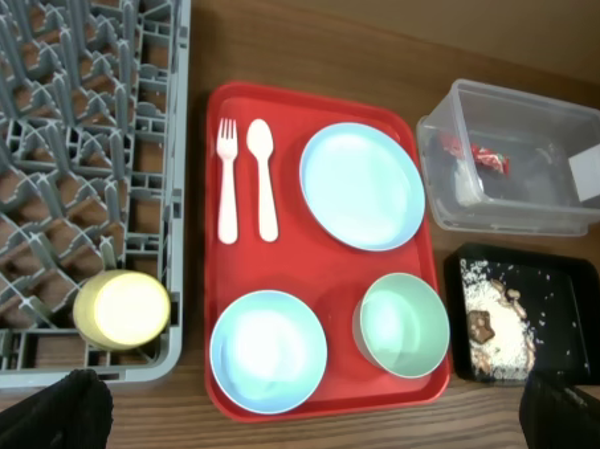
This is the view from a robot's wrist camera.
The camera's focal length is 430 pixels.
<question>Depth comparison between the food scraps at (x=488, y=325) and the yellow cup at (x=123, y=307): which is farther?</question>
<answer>The food scraps</answer>
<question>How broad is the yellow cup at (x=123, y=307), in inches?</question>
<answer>2.8 inches</answer>
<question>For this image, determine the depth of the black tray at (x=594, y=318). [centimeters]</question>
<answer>63.5 centimeters</answer>
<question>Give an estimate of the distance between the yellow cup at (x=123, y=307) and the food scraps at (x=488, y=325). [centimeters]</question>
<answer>45.0 centimeters</answer>
